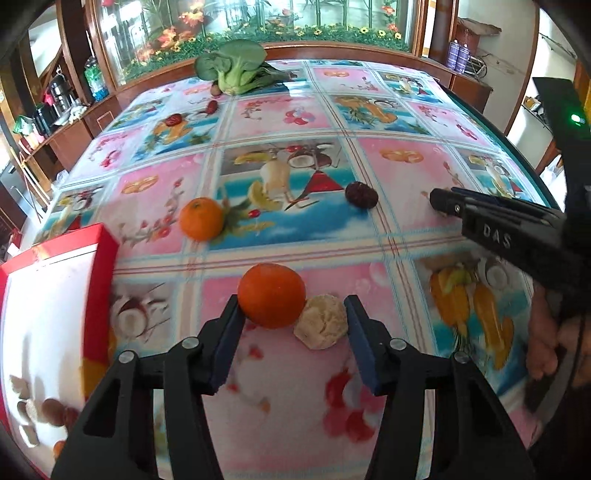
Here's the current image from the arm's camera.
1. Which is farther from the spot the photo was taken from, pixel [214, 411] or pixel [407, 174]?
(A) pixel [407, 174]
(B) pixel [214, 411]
A
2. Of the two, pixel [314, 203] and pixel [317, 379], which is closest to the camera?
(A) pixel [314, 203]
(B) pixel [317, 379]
B
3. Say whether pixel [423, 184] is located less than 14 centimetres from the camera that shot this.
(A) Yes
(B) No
B
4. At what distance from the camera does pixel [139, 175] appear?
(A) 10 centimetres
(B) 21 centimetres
B
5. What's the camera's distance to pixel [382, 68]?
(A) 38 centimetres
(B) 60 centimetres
A
